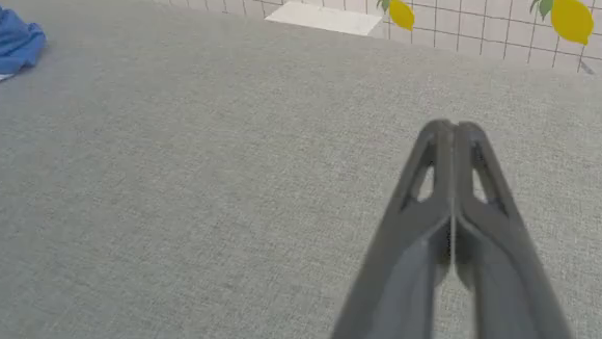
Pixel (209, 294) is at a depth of 29 centimetres.
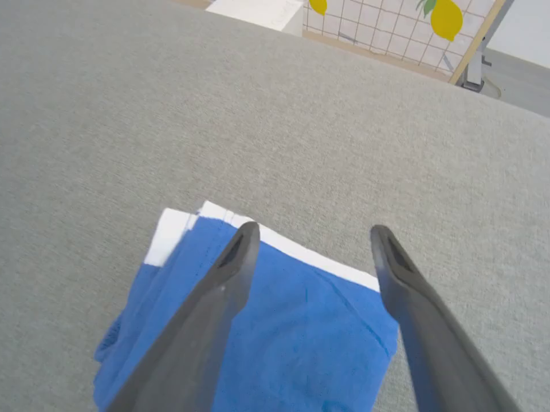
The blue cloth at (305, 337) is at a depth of 16 centimetres.
